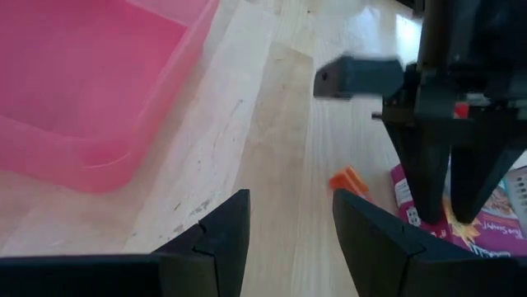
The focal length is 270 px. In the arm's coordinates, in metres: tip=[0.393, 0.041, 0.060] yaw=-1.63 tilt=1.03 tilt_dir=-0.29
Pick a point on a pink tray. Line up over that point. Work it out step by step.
Pink tray: pixel (100, 56)
Going straight down, the gripper lands at: (244, 244)
Gap right in the picture ≈ -0.116 m
Gap up in the picture ≈ 0.117 m
Picture right, in the arm's axes = (cos(yaw), sin(yaw)) = (cos(-1.63), sin(-1.63)) = (-0.059, -0.998)
Picture up, in the arm's axes = (-sin(yaw), cos(yaw)) = (0.998, -0.059)
Move = gap right × picture right + gap up × picture up = -0.116 × (-0.059, -0.998) + 0.117 × (0.998, -0.059) = (0.124, 0.109) m
Goal = tip + move = (0.393, 0.041) + (0.124, 0.109) = (0.517, 0.150) m
Length of the move = √(0.124² + 0.109²) = 0.165 m
Lined up before the move (within 0.02 m)? 0.165 ≥ 0.02, so no
